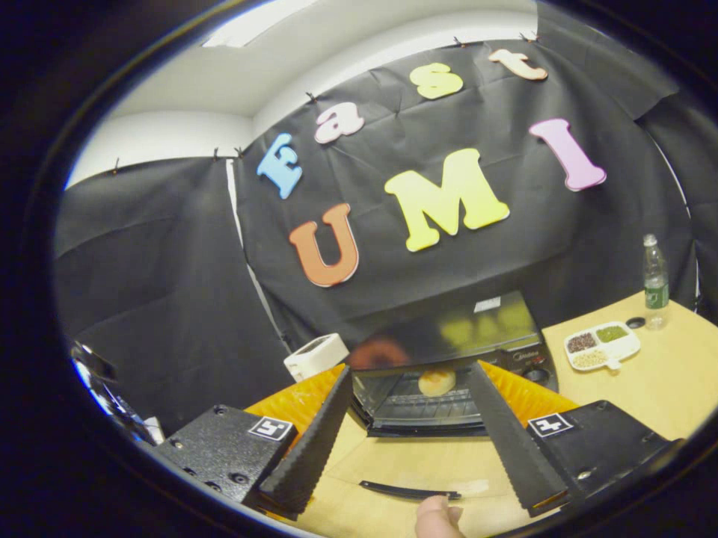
[INFO] pixel column 539, row 314 or pixel column 350, row 288 farther away: pixel column 350, row 288
[INFO] range pixel column 526, row 333 to pixel column 455, row 356: 9.9 cm
[INFO] pixel column 596, row 364 depth: 24.4 cm
[INFO] measured distance pixel column 350, row 288 to pixel column 596, row 364: 80.7 cm
[INFO] front-most of pixel column 301, row 148, pixel column 410, row 114: pixel column 410, row 114
[INFO] depth of pixel column 455, row 356: 25.9 cm
[INFO] line length pixel column 539, row 314 to pixel column 410, row 114: 93.6 cm
[INFO] pixel column 526, row 333 depth value: 23.9 cm
